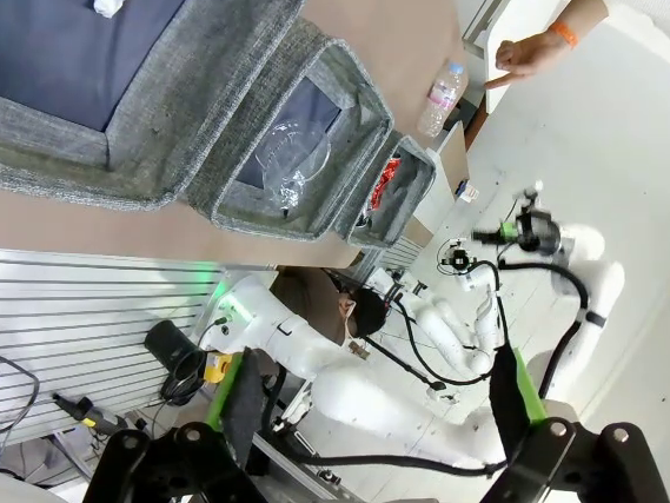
Along the optical axis, what's the offset from the baskets @ column 148, row 100 to pixel column 616, row 35 (feet)? Just the number. Answer: 4.5
Along the optical axis, what's the offset from pixel column 496, row 280 to pixel column 465, row 196 (feet)? Just the number. Answer: 3.1
Along the optical axis, what's the offset from pixel column 668, row 81 to pixel column 512, row 305 (feet)? Just the number. Answer: 5.4
Along the optical axis, what's the offset from pixel column 351, row 379 to pixel column 479, row 198 (feet)? Just the number. Answer: 8.8
I want to know how far the baskets @ column 148, row 100 is from pixel column 351, row 379. Report lengths in feet. Just the number. Answer: 2.2
